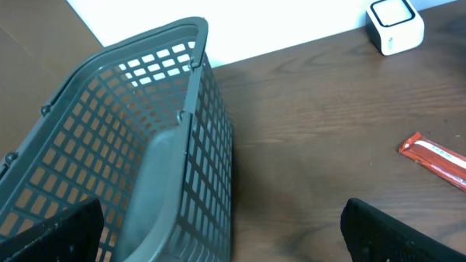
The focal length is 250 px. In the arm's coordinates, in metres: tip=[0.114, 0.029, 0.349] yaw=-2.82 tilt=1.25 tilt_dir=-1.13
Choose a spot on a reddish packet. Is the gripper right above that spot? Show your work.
Reddish packet: pixel (437, 158)
Where the gripper would land: below the picture
Offset right in the picture ≈ 0.241 m
Offset up in the picture ≈ 0.189 m
Picture right, in the arm's axes = (cos(yaw), sin(yaw)) = (cos(-2.82), sin(-2.82)) = (-0.949, -0.316)
Picture up, in the arm's axes = (-sin(yaw), cos(yaw)) = (0.316, -0.949)
Move = offset right × picture right + offset up × picture up = 0.241 × (-0.949, -0.316) + 0.189 × (0.316, -0.949) = (-0.169, -0.256) m
Goal = tip + move = (0.114, 0.029) + (-0.169, -0.256) = (-0.055, -0.227) m
Distance to move = √((-0.169)² + (-0.256)²) = 0.307 m
Lined up (within 0.02 m)? 0.307 ≥ 0.02, so no
